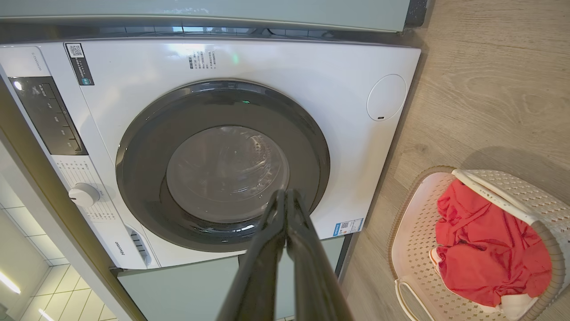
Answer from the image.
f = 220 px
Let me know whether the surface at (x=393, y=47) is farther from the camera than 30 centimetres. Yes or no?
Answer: yes
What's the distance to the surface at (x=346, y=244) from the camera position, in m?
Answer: approx. 0.858 metres
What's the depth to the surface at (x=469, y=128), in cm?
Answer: approx. 43.9 centimetres
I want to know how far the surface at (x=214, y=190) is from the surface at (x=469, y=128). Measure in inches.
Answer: approx. 23.8 inches
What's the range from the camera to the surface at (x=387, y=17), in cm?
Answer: approx. 46.3 centimetres
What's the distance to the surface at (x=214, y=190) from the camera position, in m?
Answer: approx. 0.586 metres
